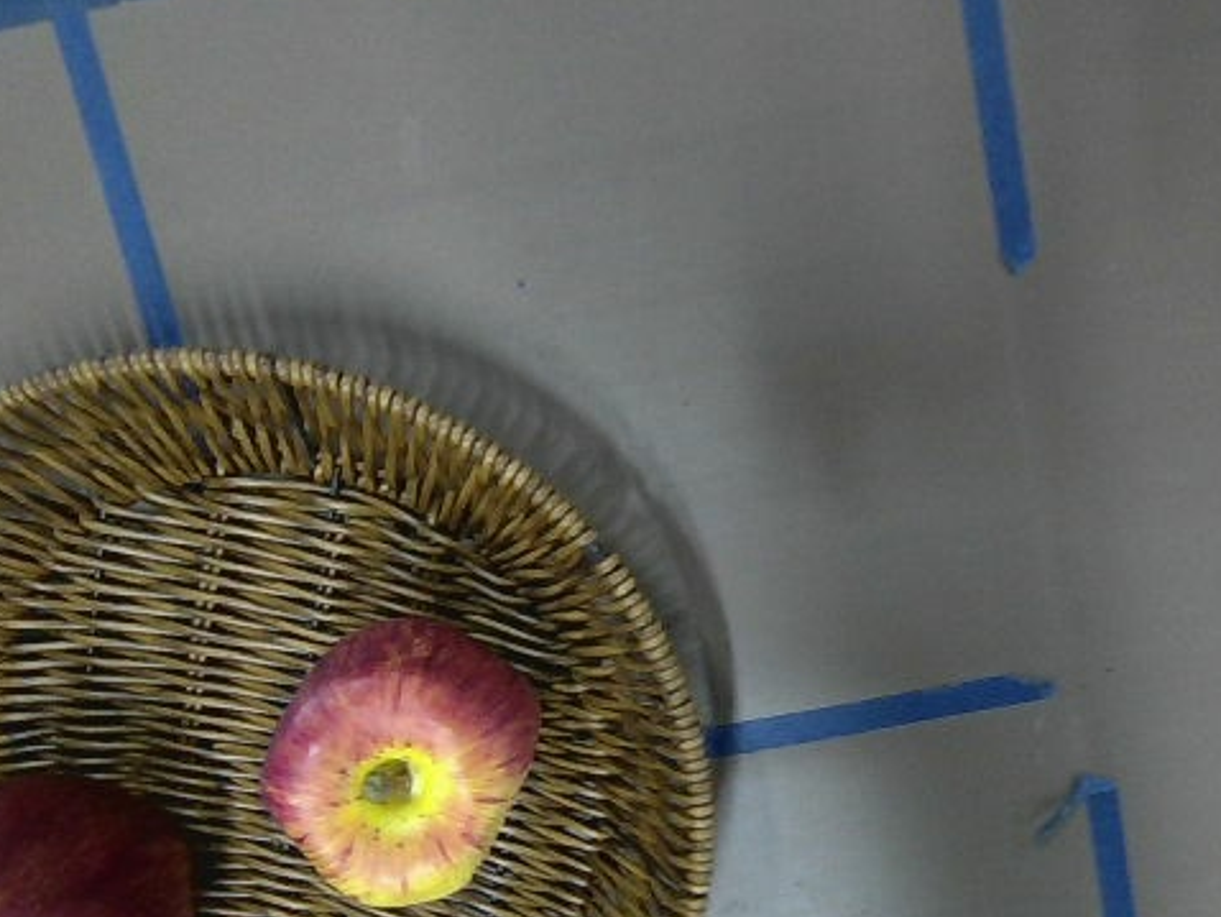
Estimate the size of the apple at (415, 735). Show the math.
True span ≈ 6.7 cm
Edge pixels: (322, 876), (478, 642)
Apparent span = √((478 - 322)² + (876 - 642)²) = 281 px
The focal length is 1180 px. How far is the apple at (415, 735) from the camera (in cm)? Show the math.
Depth = focal length × true span / apparent span = 1180 × 6.7 / 281 = 28.1 cm
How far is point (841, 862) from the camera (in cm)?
36.5
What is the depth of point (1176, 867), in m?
0.364
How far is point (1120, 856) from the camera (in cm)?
36.3
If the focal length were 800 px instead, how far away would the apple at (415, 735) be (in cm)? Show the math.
Depth = focal length × true span / apparent span = 800 × 6.7 / 281 = 19.1 cm
